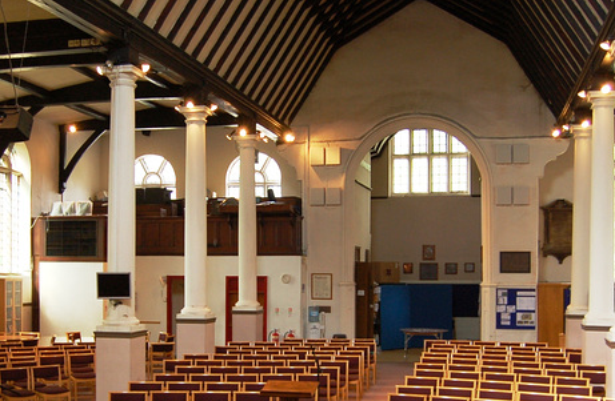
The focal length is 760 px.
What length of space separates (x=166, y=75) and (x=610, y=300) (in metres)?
8.18

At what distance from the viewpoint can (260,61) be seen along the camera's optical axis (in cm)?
1613

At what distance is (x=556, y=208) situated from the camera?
19.9 metres

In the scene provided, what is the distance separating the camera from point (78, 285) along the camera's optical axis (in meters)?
19.8

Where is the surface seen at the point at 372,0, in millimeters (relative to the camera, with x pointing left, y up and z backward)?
(-1583, 4892, -19079)

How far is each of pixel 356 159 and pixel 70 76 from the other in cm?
765

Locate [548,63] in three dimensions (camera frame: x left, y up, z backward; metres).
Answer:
(-4.94, 2.81, -16.11)

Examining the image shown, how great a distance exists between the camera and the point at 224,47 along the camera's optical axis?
14148 millimetres

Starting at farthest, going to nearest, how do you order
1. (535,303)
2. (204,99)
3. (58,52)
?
(535,303) → (204,99) → (58,52)

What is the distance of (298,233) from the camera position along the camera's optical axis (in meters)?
19.9

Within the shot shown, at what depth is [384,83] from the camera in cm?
2049

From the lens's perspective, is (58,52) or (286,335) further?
(286,335)

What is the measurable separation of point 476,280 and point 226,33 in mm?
12784

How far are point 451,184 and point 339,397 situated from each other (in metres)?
13.4

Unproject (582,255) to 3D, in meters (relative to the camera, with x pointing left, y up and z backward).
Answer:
(-5.65, -1.14, -16.02)

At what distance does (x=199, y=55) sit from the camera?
43.6 ft

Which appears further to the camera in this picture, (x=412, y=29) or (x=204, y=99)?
(x=412, y=29)

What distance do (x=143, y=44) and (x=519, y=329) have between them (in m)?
12.5

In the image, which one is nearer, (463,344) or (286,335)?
(463,344)

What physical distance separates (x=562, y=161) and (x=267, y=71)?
27.4 feet

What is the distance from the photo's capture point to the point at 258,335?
17658 mm

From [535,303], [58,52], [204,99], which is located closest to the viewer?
[58,52]

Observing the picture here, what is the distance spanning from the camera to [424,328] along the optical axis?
2278 centimetres
